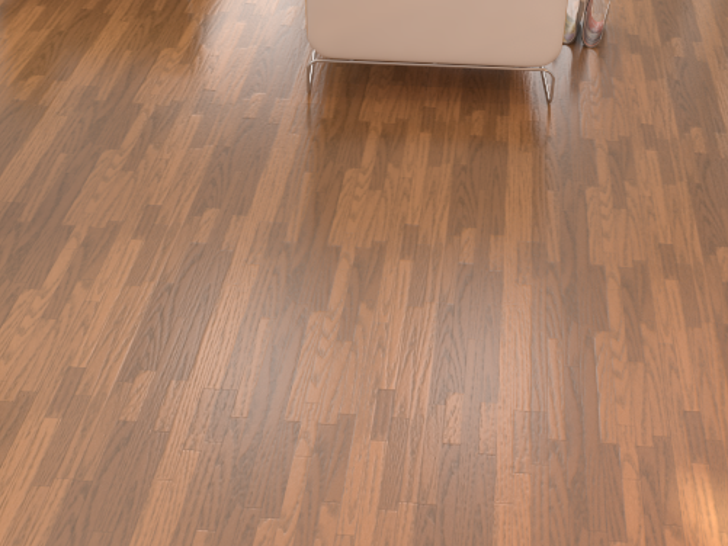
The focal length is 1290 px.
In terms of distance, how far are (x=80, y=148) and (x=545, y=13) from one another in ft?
5.41

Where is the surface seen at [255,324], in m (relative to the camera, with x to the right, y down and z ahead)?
(-0.29, 0.14, 3.61)

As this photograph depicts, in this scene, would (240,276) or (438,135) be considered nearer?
(240,276)

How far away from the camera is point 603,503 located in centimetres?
305

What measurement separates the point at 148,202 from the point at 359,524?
152 centimetres

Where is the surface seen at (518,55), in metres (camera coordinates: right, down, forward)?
(0.55, -0.78, 4.58)

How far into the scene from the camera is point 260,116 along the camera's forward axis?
459 centimetres

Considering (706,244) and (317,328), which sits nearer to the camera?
(317,328)

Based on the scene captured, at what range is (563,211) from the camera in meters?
4.12

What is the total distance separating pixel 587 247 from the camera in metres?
3.95

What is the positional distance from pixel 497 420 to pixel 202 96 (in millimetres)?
1972

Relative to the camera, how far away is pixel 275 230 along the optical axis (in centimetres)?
400

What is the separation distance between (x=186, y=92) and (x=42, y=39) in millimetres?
706

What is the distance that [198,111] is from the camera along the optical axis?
462 centimetres

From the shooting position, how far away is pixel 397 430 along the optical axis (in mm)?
3256

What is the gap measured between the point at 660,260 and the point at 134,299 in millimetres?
1559

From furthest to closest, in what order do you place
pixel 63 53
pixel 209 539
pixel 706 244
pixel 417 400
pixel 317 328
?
1. pixel 63 53
2. pixel 706 244
3. pixel 317 328
4. pixel 417 400
5. pixel 209 539

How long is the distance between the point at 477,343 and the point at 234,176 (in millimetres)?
1137

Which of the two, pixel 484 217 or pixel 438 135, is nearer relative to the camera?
pixel 484 217

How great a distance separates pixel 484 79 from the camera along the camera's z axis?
489 centimetres

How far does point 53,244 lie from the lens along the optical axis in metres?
3.92

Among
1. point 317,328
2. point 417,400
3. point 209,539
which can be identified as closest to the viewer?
point 209,539

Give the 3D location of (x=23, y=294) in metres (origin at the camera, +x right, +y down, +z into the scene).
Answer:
(-0.93, 0.06, 3.71)
